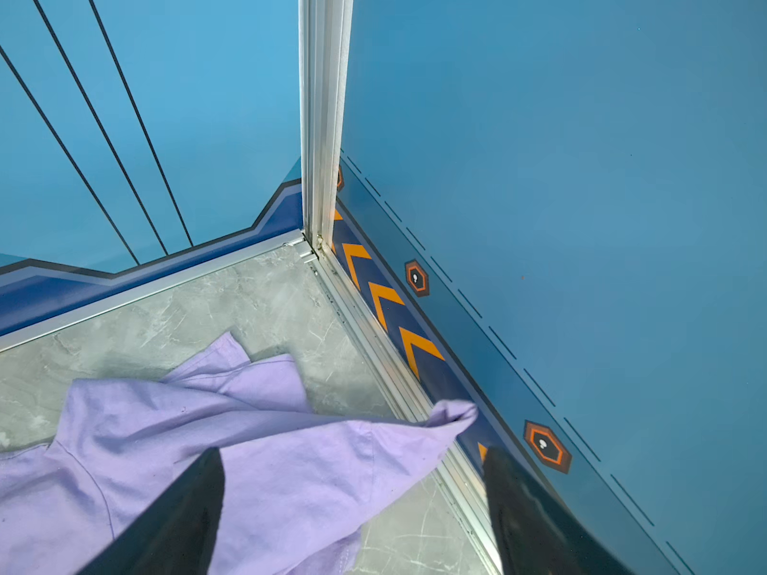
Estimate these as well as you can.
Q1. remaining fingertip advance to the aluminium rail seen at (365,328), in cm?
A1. 33.5 cm.

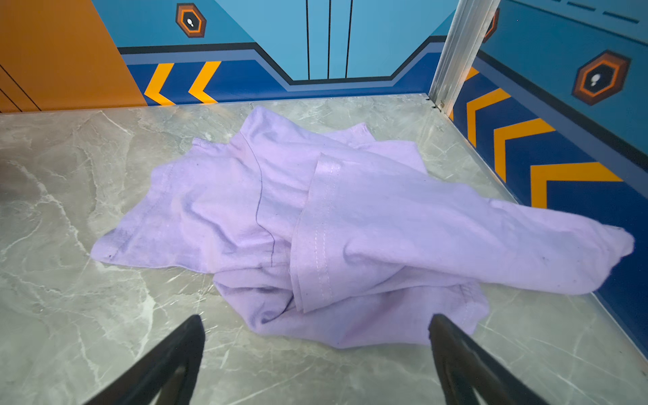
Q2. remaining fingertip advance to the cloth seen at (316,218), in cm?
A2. 9.5 cm.

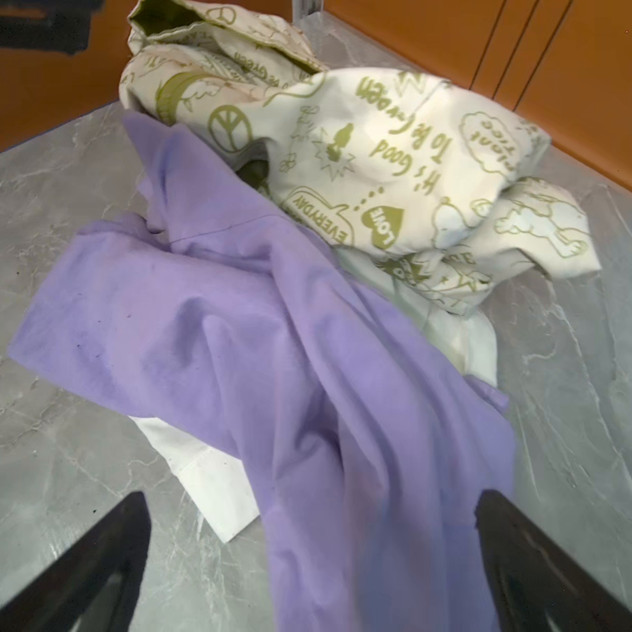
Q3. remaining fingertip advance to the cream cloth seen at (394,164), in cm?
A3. 16.6 cm.

